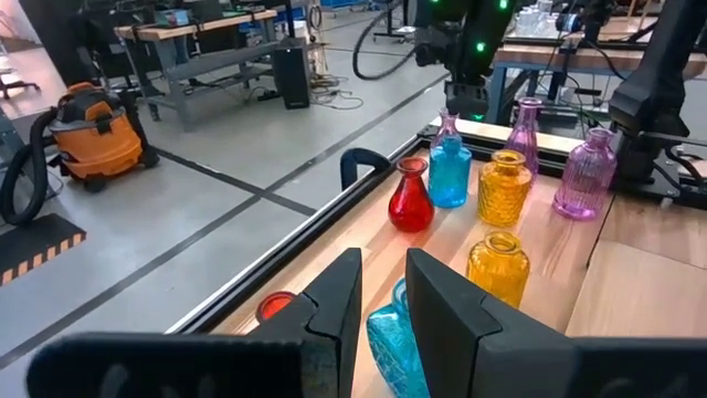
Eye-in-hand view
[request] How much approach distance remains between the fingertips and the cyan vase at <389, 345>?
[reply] 0.125 m.
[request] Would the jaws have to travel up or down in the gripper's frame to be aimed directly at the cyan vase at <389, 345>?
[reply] Down.
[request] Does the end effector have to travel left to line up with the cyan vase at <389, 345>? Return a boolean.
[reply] False
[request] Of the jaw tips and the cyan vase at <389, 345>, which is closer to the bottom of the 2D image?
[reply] The cyan vase at <389, 345>.
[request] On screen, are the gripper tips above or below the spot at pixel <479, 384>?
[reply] Above.
